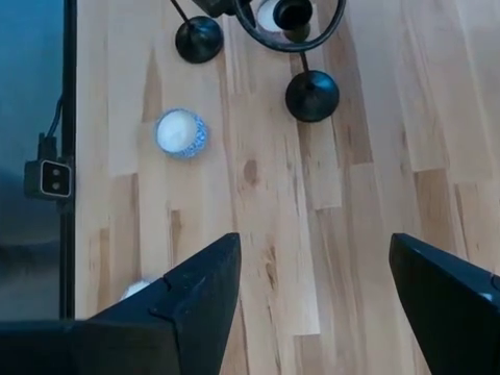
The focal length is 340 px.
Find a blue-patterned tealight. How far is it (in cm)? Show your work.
Pixel: (180, 131)
Opposite edges: (162, 115), (198, 151)
Size in pixels = sqrt((198 - 162)^2 + (151 - 115)^2) = 51 px
Actual size: about 6.6 cm
Distance from the camera = focal length * actual size / size in pixels = 340 * 6.6 / 51 = 44.0 cm
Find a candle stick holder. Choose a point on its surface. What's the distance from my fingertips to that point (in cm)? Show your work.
Where the fingertips would meet: at (322, 246), depth: about 10.9 cm
Candle stick holder: at (198, 40), depth: about 45.4 cm
Forward = object depth - fingertip depth = 45.4 - 10.9 = 34.5 cm
Right of the fingertips: about -13.4 cm
Down from the fingertips: about -22.1 cm
Distance = sqrt(forward^2 + right^2 + down^2) = sqrt(34.5^2 + (-13.4)^2 + (-22.1)^2) = 43.1 cm
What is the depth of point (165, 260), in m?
0.43
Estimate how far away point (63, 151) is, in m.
0.47
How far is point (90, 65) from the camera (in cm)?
49.5
